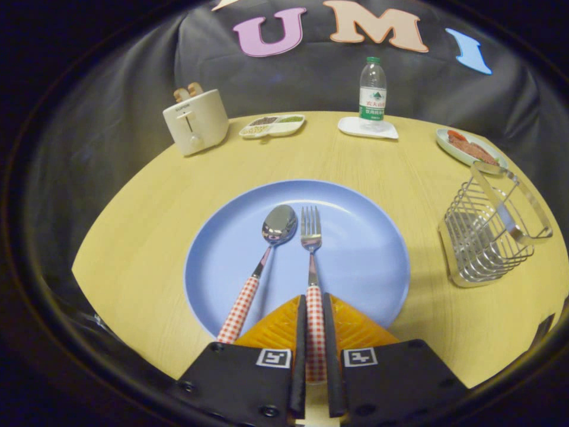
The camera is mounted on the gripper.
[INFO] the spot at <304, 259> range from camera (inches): 7
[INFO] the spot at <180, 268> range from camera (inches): 8
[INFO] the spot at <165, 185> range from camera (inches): 15
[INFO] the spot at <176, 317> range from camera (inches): 7
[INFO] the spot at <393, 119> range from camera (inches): 18
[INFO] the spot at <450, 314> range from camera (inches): 4
